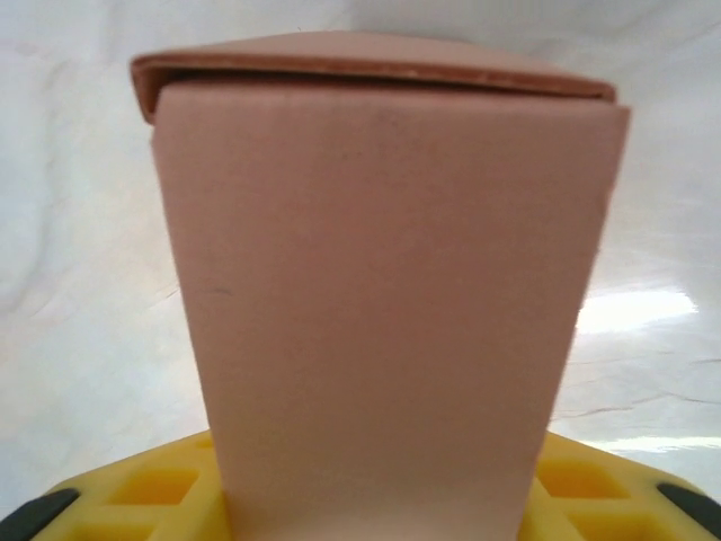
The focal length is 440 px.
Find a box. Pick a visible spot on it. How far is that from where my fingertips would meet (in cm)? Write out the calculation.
Where the fingertips would meet: pixel (362, 439), depth: about 9.3 cm
Box: pixel (386, 202), depth: about 4.5 cm
Ahead = object depth - fingertip depth = 4.5 - 9.3 = -4.8 cm
Right of the fingertips: about 0.2 cm
Down from the fingertips: about -4.2 cm
Straight-line distance = sqrt(ahead^2 + right^2 + down^2) = sqrt((-4.8)^2 + 0.2^2 + (-4.2)^2) = 6.4 cm
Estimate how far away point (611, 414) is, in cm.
16.2
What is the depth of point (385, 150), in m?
0.043
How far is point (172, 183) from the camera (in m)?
0.046
